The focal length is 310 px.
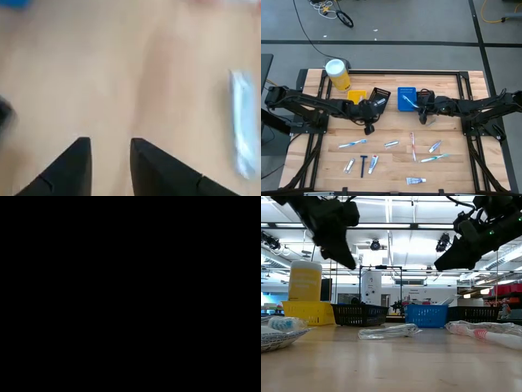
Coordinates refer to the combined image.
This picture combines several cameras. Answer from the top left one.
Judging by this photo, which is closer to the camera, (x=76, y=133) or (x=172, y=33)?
(x=76, y=133)

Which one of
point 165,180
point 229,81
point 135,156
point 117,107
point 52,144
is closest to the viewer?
point 165,180

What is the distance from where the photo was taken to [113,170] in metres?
0.231

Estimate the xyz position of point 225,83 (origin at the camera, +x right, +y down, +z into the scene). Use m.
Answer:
(0.078, -0.012, 0.276)

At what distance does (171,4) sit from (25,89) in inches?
6.08

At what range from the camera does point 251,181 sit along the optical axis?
0.251 m

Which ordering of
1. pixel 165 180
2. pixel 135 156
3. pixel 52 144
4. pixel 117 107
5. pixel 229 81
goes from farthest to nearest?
pixel 229 81 → pixel 117 107 → pixel 52 144 → pixel 135 156 → pixel 165 180

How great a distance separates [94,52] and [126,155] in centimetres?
9.0

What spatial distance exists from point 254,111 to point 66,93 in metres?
0.155

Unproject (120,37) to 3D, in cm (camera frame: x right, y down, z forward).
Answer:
(-0.9, -5.2, 27.1)

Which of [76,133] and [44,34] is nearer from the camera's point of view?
[76,133]

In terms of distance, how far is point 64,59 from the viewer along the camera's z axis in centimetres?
25.3

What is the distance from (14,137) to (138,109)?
0.099 metres

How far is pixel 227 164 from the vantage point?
251 millimetres

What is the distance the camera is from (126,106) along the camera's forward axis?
250 mm

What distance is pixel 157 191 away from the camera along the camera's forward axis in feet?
0.256

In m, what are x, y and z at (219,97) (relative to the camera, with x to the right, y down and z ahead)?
(0.072, -0.001, 0.270)

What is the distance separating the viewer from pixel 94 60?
25.8 cm

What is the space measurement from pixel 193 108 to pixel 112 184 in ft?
0.299

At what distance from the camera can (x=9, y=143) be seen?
22.1 centimetres

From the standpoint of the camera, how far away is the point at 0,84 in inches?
9.24

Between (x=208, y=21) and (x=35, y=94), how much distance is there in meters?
0.169

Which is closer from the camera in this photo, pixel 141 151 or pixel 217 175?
pixel 141 151
